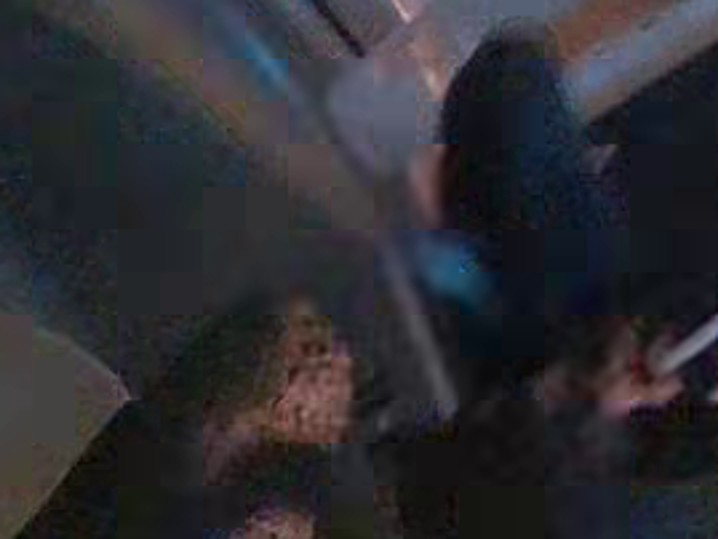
The distance from the camera to the surface at column 297, row 508 comes out to 9.3 centimeters.
The camera sees the surface at column 150, row 414 at a depth of 8.4 centimeters.
Going straight from the surface at column 262, row 457 to the surface at column 297, row 508 covers 0.8 centimeters.
The surface at column 276, row 473 lies at roughly 8.9 centimeters from the camera.
The surface at column 273, row 452 is at a depth of 8.9 centimeters.
The surface at column 156, row 516 lies at roughly 7.5 centimeters from the camera.
